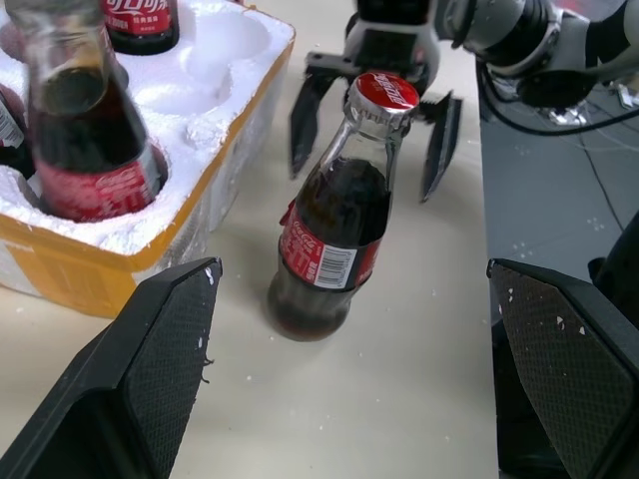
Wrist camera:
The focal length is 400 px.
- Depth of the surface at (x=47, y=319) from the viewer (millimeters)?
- Around 227 millimeters
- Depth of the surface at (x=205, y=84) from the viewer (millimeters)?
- Around 276 millimeters
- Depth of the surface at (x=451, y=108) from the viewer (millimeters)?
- Around 242 millimeters
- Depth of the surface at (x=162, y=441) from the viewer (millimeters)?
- Around 67 millimeters
